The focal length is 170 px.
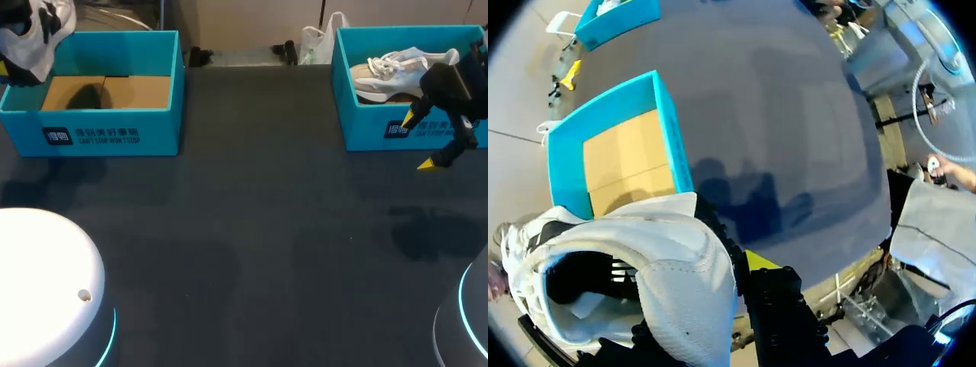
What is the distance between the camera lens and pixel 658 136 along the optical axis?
0.369m

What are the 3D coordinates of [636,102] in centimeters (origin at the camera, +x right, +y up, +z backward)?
(-20.7, 17.6, -30.7)

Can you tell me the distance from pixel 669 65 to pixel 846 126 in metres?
0.544

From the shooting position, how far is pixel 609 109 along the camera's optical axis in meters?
0.278

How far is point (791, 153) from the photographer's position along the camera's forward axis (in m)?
0.406

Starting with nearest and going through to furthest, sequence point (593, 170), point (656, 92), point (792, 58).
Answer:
point (656, 92)
point (593, 170)
point (792, 58)

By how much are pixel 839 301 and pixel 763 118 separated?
1.994m

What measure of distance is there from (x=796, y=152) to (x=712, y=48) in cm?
37.5

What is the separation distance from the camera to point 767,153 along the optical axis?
0.400m

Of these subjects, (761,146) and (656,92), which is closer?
(656,92)

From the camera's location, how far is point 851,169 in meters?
0.427

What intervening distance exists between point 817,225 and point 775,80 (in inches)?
16.04

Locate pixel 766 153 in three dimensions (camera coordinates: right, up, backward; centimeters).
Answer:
(8.0, 7.0, -39.9)

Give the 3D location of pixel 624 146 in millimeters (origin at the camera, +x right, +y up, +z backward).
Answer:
(-261, 90, -360)

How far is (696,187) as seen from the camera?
1.257 feet

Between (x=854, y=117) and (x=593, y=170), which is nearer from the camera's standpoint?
(x=593, y=170)

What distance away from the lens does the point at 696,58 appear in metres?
0.381

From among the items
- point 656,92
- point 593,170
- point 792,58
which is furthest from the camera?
point 792,58

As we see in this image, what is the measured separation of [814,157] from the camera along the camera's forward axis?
0.413 m

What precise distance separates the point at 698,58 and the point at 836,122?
0.429 metres

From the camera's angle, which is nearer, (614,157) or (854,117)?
(614,157)

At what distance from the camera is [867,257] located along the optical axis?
1.309 meters

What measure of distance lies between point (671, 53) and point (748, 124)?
315 mm
